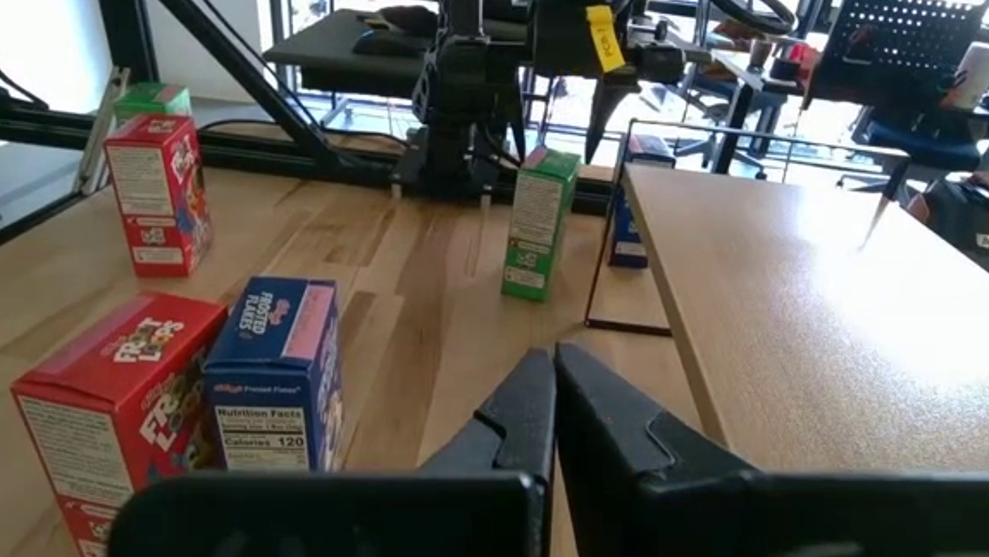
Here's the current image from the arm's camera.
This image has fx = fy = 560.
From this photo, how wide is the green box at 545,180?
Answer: 4.2 cm
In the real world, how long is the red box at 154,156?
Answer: 13.1 cm
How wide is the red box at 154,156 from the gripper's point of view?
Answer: 7.1 cm
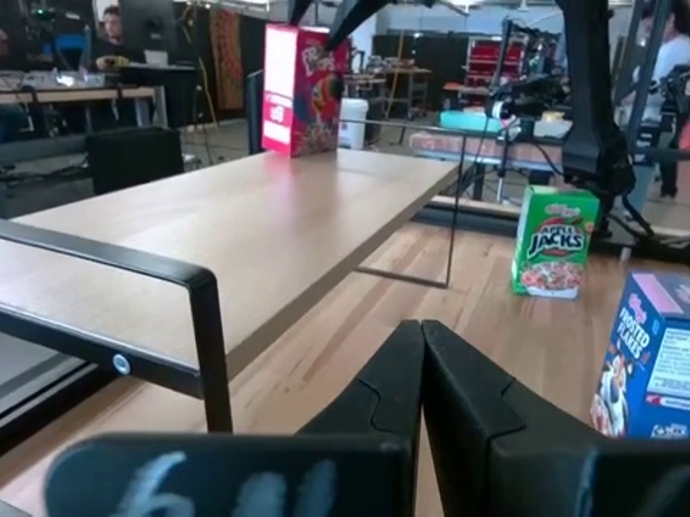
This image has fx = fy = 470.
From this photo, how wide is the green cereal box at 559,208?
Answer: 7.7 cm
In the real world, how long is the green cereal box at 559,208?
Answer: 12.4 cm
